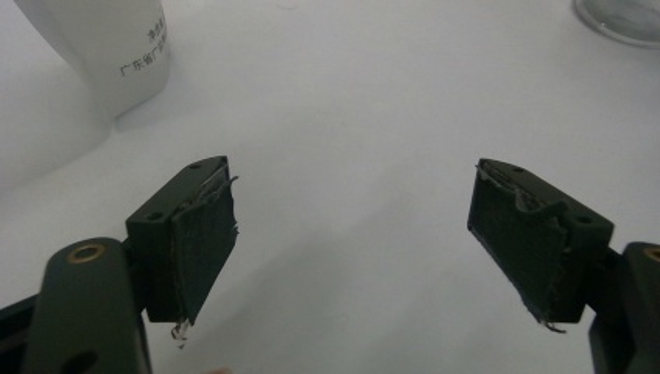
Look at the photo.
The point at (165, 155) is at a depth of 164 mm.
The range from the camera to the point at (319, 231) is 147 mm.
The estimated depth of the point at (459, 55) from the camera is 214 mm.
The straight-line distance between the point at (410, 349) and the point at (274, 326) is 51 mm.
